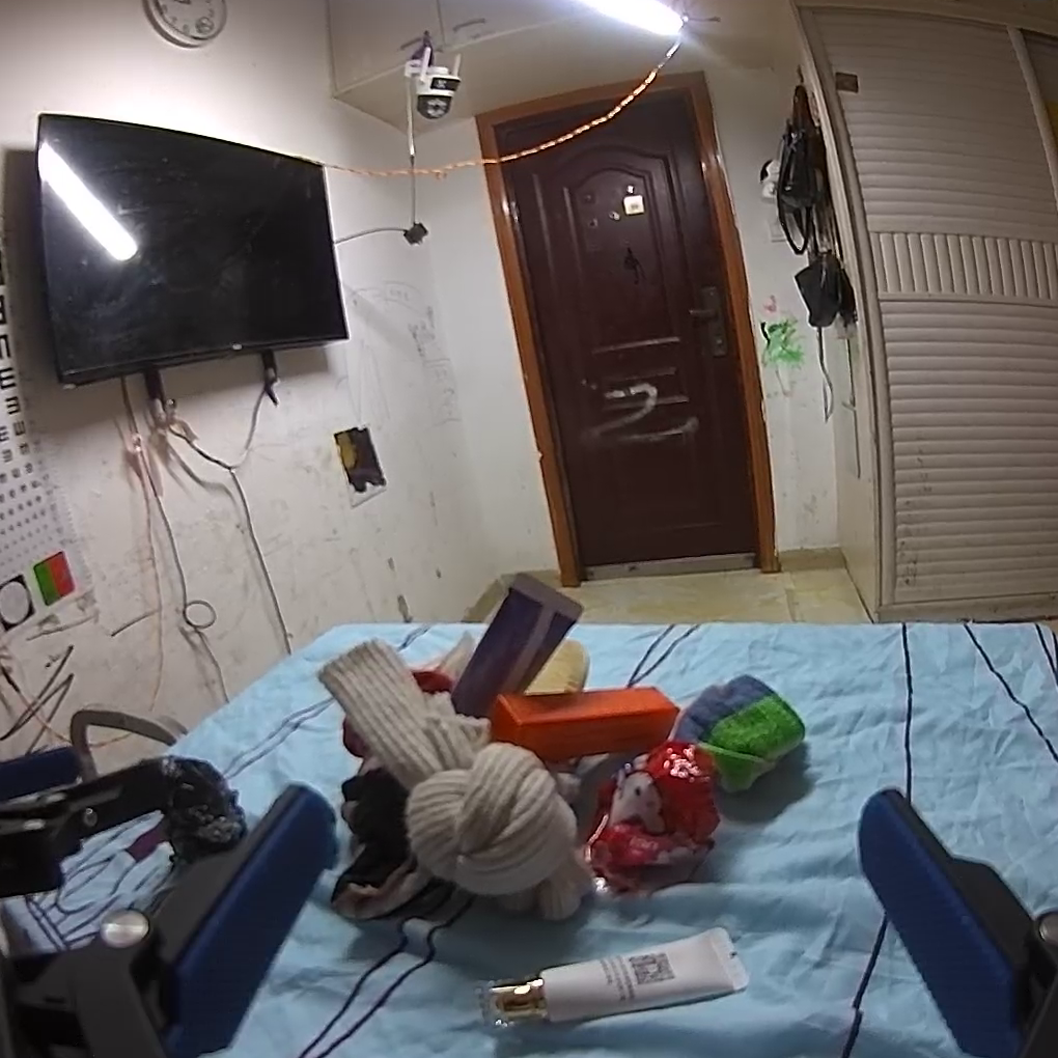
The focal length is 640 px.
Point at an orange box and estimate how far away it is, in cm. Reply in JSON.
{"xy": [566, 728], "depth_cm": 28.3}
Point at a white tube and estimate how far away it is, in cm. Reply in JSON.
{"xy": [693, 967], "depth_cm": 19.2}
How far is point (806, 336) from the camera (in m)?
2.126
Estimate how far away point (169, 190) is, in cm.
87.0
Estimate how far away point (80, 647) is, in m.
0.838
